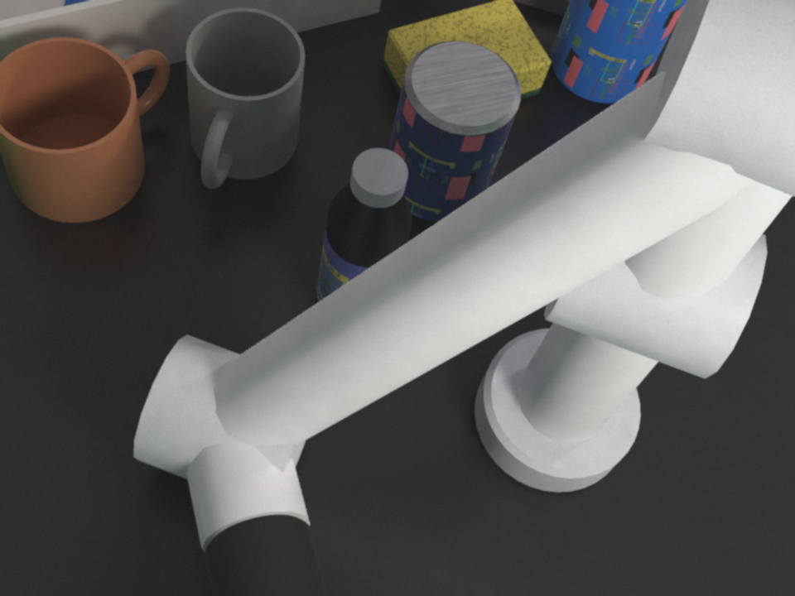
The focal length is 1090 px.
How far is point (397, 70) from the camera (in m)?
0.791
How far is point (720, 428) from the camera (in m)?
0.711
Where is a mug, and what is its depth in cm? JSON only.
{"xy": [246, 69], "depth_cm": 75.8}
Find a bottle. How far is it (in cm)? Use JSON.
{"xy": [364, 219], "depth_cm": 59.6}
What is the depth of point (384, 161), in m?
0.584
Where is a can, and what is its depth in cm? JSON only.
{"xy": [452, 124], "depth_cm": 65.9}
